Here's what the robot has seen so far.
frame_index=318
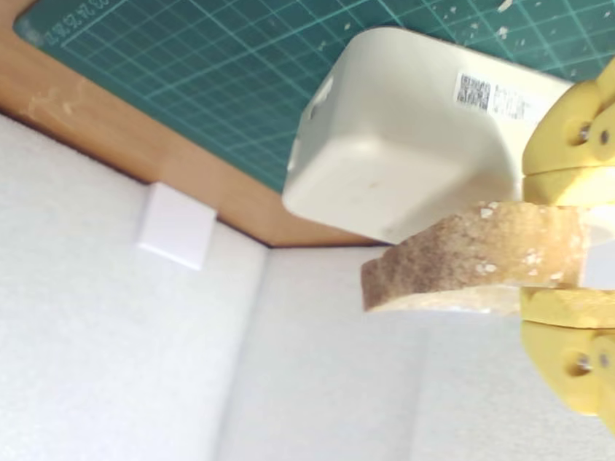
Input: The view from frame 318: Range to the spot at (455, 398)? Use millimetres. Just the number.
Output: 452
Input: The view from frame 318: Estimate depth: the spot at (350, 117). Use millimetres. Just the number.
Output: 249
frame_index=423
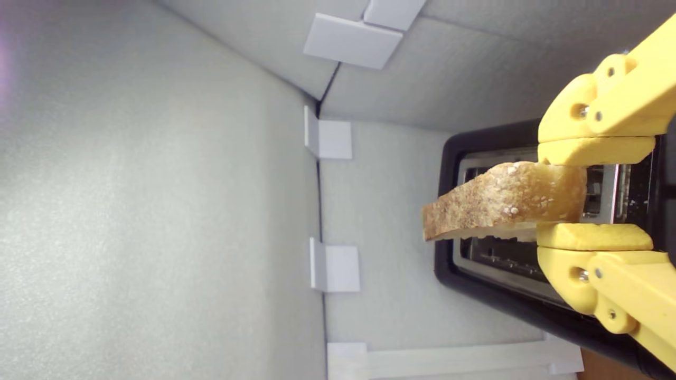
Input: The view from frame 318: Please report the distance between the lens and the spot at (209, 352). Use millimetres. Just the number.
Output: 582
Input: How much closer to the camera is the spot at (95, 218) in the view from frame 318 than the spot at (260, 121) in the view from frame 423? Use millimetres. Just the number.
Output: 90
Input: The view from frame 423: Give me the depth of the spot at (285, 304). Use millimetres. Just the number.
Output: 507
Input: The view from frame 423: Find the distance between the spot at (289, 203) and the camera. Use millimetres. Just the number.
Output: 576
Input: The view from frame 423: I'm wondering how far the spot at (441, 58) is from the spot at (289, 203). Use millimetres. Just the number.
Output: 324
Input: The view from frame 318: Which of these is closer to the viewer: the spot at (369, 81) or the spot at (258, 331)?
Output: spot at (369, 81)
